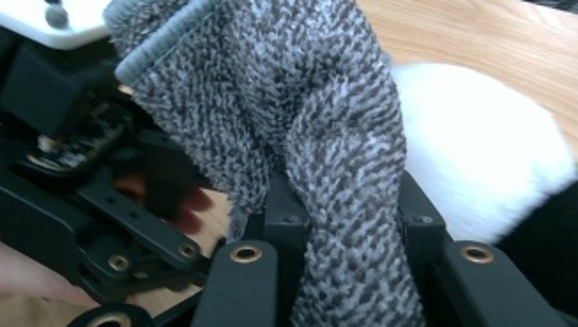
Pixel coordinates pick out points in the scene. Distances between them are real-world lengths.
The spot at pixel (x=133, y=258) to the spot at pixel (x=198, y=262), how far?
Answer:
0.021 m
depth from camera for the spot at pixel (x=133, y=258)
Answer:
0.130 m
Which is nearer in depth, the spot at pixel (x=336, y=16) or the spot at pixel (x=384, y=30)?
Answer:
the spot at pixel (x=336, y=16)
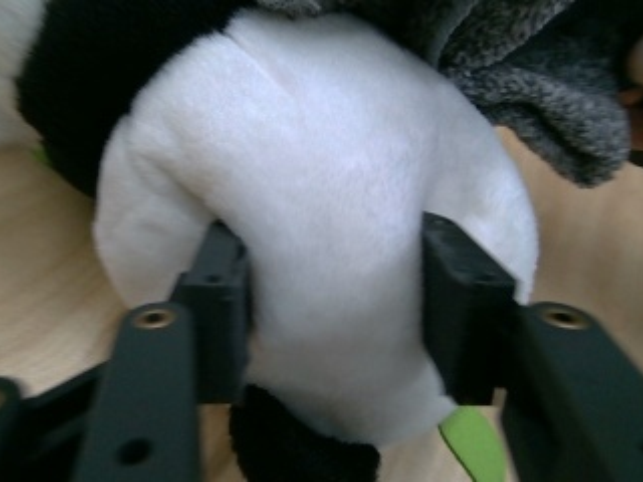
The spot at pixel (x=264, y=256) to the spot at pixel (x=585, y=276), how far?
Answer:
0.254 m
depth from camera for the spot at pixel (x=256, y=444)
Answer:
0.121 m
Which is nearer in depth, the spot at pixel (x=489, y=414) or the spot at pixel (x=234, y=414)?
Answer:
the spot at pixel (x=234, y=414)
